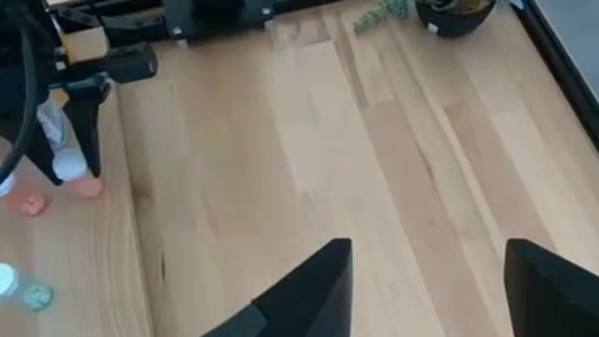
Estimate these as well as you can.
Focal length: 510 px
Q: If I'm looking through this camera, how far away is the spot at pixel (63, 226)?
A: 49 centimetres.
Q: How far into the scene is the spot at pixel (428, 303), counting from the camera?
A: 47 centimetres.
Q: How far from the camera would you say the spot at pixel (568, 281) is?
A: 8 centimetres.
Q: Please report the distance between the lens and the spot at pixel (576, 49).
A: 164 centimetres.
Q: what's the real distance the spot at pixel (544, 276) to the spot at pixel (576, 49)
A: 186 centimetres.
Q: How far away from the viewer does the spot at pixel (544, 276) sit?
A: 8 centimetres.
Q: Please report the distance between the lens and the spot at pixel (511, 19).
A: 63 centimetres.
